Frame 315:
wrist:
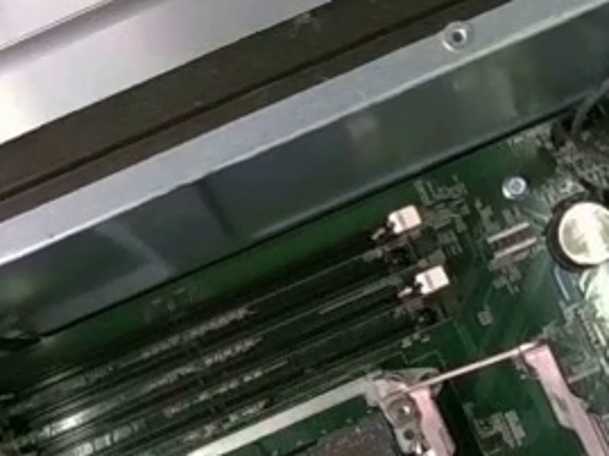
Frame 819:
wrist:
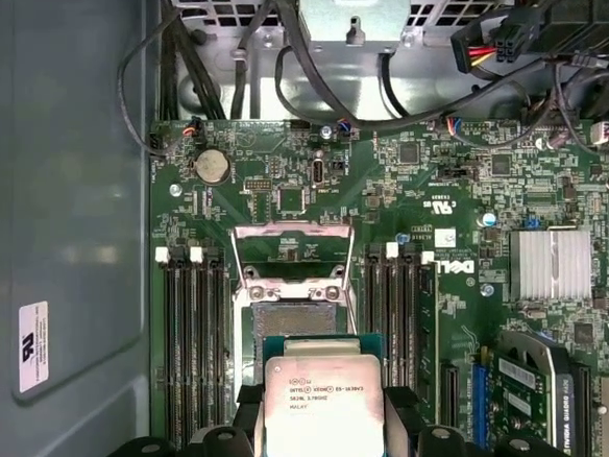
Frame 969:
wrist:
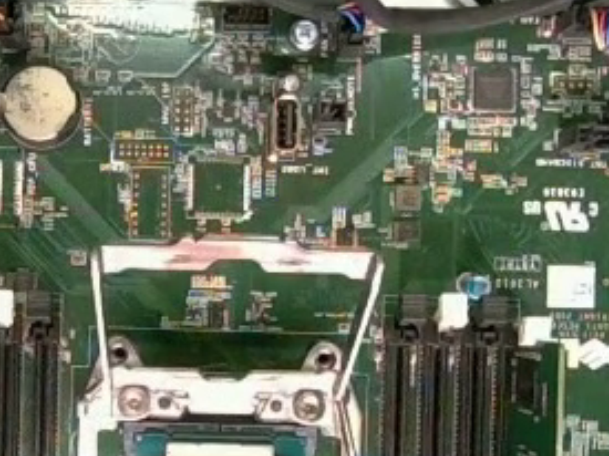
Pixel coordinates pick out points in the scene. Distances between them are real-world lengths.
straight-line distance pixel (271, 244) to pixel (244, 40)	5.6 cm
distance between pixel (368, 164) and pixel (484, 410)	7.3 cm
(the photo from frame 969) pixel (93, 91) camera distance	23.6 cm
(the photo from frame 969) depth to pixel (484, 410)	24.0 cm
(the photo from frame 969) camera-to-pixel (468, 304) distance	23.4 cm
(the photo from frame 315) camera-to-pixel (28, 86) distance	32.2 cm
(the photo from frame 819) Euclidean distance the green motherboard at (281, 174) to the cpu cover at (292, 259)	5.4 cm
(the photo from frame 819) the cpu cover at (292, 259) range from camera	25.8 cm
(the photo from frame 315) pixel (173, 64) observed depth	32.2 cm
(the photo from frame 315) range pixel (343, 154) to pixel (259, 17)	11.7 cm
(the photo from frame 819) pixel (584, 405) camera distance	24.7 cm
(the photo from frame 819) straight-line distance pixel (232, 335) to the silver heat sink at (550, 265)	19.9 cm
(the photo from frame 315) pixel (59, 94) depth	32.1 cm
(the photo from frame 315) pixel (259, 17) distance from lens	32.4 cm
